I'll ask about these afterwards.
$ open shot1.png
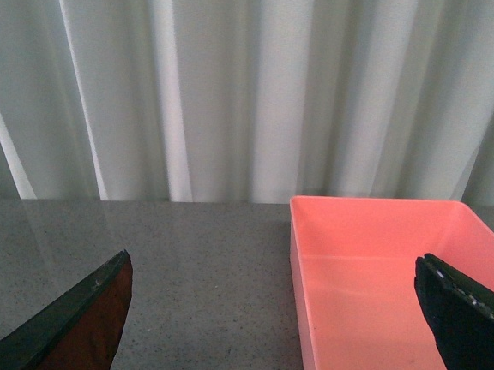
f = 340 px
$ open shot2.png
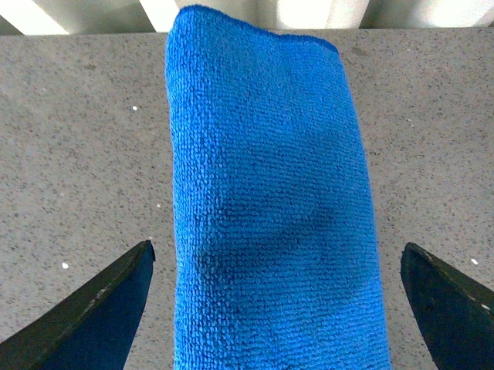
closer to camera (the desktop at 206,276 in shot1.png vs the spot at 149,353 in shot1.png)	The spot at 149,353 in shot1.png
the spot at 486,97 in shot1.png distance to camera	55 cm
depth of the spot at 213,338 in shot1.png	41 cm
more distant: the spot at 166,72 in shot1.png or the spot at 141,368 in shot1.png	The spot at 166,72 in shot1.png
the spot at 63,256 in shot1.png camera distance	53 cm
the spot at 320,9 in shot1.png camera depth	51 cm
